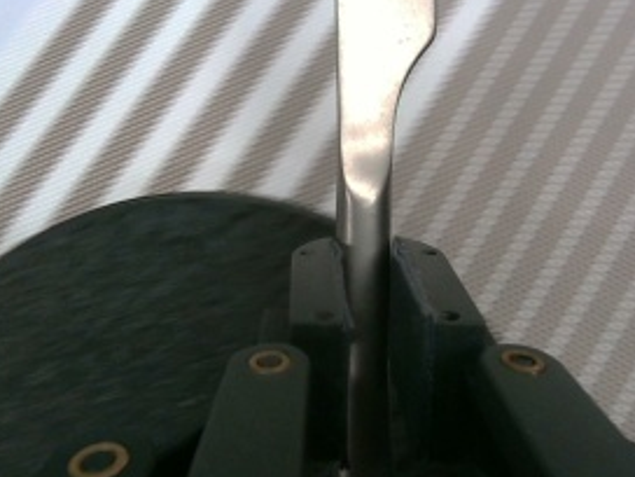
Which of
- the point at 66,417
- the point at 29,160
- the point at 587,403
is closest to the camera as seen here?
the point at 587,403

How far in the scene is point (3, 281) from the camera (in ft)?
0.496

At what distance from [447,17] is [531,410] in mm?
161

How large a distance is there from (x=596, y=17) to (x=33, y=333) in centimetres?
21.5

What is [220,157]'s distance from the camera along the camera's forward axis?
0.179 metres

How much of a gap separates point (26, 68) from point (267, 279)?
0.421 feet

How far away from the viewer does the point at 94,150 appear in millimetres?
183

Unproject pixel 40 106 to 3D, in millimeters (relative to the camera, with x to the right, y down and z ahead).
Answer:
(-102, -49, 188)

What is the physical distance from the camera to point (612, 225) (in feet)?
0.542

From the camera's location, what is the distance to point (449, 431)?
0.250ft

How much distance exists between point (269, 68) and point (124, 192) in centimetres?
6.8

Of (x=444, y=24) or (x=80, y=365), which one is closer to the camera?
(x=80, y=365)

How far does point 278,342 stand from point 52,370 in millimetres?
103

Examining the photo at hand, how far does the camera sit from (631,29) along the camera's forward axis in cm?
17.9

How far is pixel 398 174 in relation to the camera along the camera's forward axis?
174mm

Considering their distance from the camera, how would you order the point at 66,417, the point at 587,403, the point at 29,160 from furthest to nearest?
the point at 29,160 > the point at 66,417 > the point at 587,403

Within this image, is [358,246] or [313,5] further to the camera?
[313,5]

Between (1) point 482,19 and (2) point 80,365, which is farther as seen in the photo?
(1) point 482,19

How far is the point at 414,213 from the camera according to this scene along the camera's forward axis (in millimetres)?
170

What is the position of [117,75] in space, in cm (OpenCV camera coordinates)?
(-7.4, -6.0, 18.9)

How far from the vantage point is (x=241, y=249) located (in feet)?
0.495

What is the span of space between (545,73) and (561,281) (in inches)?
2.87

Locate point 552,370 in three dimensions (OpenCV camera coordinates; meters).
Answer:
(0.032, 0.018, 0.068)
